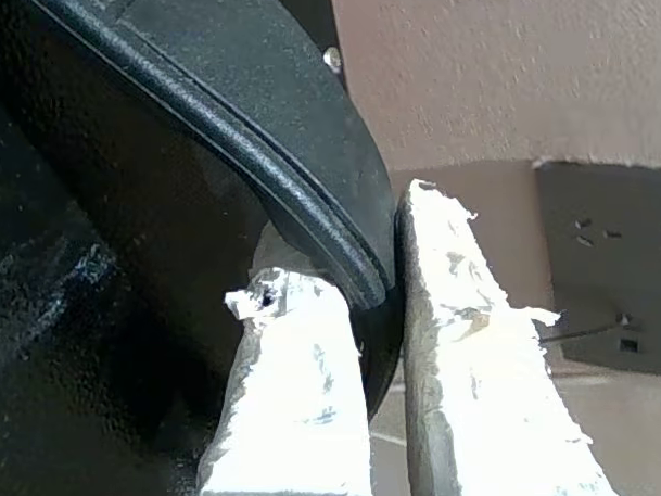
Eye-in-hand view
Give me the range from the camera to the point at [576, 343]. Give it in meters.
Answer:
approximately 0.469 m
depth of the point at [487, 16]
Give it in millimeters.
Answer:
approximately 325 mm
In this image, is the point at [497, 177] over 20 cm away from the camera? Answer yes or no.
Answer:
yes
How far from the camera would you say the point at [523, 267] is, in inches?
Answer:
approximately 17.2 in
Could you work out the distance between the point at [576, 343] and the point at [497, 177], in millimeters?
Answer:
approximately 146 mm
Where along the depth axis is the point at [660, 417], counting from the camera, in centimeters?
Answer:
approximately 49.2 cm
